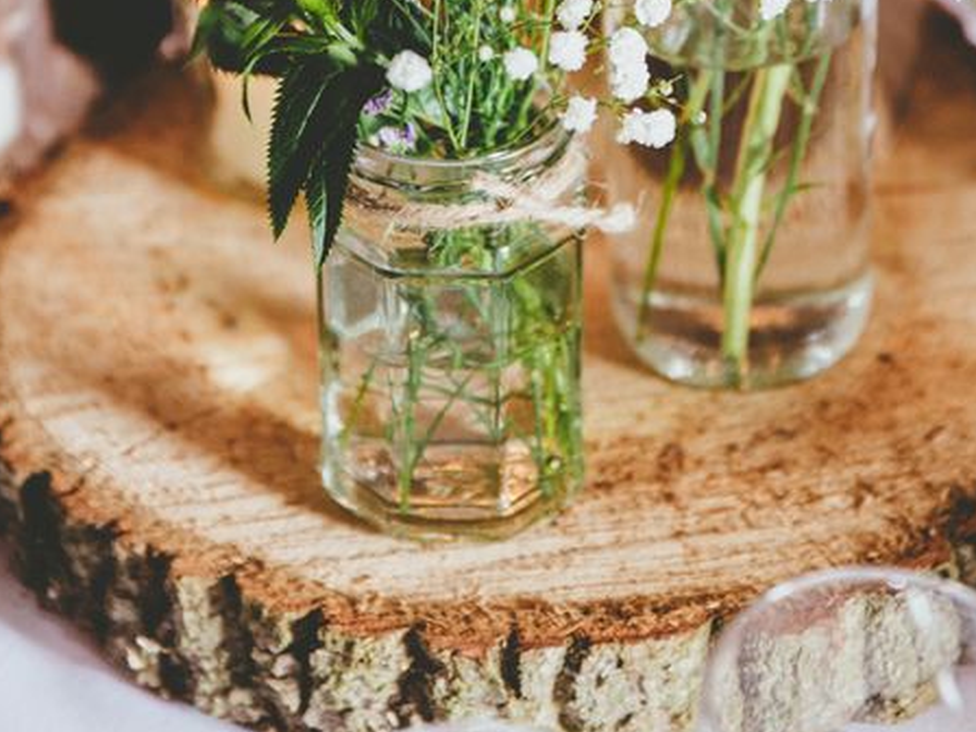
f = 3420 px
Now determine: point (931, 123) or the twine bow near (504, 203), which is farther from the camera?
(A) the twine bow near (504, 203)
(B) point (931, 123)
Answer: B
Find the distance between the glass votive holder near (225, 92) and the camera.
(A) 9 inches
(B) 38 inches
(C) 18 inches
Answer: B
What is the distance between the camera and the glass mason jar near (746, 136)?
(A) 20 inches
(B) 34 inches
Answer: B
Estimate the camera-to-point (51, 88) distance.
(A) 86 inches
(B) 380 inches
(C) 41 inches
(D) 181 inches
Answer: C
